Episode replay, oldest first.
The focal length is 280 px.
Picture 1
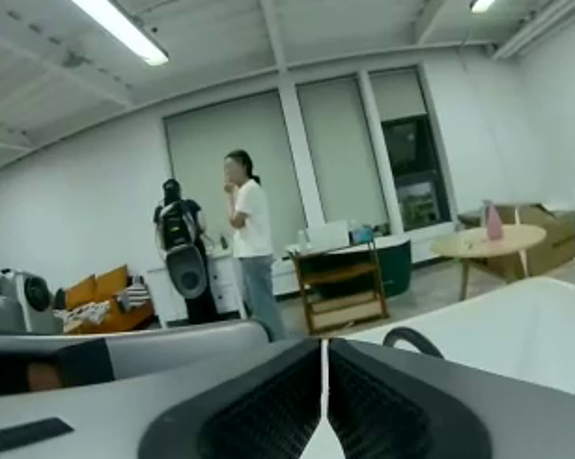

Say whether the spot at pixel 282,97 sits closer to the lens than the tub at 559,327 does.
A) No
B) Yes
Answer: A
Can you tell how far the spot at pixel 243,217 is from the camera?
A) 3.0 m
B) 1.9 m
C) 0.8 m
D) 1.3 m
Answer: B
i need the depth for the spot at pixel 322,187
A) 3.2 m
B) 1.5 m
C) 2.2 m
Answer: A
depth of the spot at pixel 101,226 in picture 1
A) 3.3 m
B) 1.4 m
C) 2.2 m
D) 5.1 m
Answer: A
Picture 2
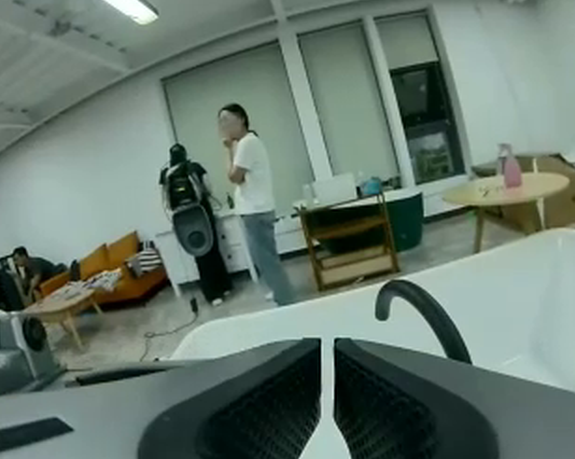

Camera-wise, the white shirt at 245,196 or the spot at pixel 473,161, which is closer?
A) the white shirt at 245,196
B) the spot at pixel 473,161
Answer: A
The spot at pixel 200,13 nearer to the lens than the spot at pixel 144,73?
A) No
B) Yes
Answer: B
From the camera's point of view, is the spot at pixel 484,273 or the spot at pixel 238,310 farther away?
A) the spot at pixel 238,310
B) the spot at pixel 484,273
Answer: A
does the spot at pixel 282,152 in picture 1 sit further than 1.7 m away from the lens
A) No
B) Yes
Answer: B
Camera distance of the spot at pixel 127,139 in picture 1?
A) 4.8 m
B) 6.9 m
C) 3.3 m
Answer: C
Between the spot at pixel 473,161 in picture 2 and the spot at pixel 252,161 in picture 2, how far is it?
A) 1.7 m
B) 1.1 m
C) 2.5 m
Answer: C
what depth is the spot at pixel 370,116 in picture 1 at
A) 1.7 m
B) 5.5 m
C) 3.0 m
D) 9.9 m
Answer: C
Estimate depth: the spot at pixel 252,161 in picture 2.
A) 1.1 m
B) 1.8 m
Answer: B
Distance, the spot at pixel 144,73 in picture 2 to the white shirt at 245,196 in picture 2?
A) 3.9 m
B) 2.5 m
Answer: B
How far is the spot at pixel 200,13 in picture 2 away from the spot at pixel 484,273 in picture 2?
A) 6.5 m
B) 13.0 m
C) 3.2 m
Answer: C
